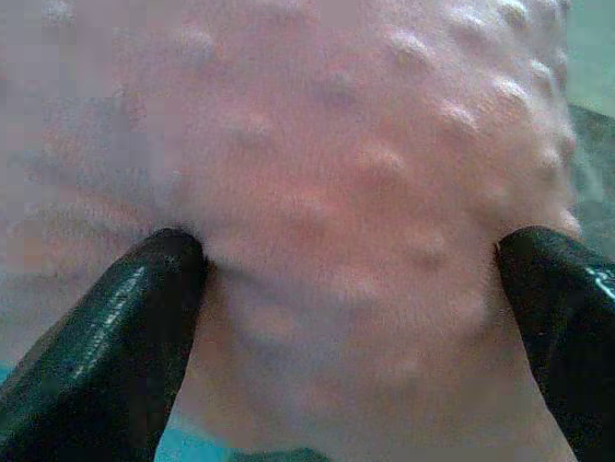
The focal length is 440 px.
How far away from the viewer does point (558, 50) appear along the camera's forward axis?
0.363 feet

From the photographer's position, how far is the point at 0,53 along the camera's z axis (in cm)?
8.6

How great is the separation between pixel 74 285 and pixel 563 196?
111 mm

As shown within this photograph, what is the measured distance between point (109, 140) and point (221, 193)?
25 millimetres

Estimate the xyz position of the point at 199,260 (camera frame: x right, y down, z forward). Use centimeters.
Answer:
(-2.1, 0.6, 8.7)

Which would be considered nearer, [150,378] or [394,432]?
[150,378]

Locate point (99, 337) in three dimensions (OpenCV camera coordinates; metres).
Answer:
(-0.029, 0.015, 0.062)

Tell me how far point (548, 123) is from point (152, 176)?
0.09m

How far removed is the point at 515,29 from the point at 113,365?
0.345 ft

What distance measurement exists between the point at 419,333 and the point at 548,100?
6.3 centimetres

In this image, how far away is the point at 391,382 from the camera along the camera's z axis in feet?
0.29

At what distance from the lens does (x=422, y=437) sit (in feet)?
0.32

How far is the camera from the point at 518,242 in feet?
0.29

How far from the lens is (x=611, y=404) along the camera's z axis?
6.5 cm

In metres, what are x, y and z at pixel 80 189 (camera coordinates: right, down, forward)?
(-0.046, -0.008, 0.090)

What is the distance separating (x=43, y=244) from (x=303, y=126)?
0.06 m

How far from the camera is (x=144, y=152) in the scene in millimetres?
85

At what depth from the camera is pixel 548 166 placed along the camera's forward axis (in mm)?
97

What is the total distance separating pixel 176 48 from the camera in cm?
8.1
